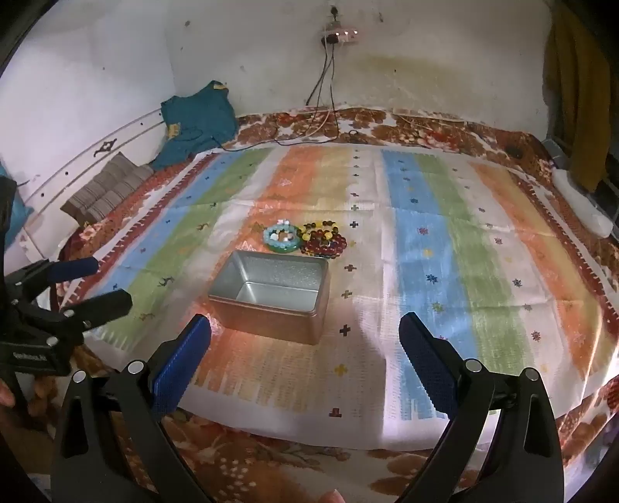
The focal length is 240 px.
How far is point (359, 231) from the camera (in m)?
0.438
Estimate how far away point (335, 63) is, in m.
0.836
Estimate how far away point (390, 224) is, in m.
0.444
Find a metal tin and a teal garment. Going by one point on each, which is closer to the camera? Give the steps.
Metal tin: at (274, 296), depth ~ 34.9 cm
Teal garment: at (205, 116), depth ~ 95.5 cm
Comparison: 34.9 < 95.5
Closer to the camera: metal tin
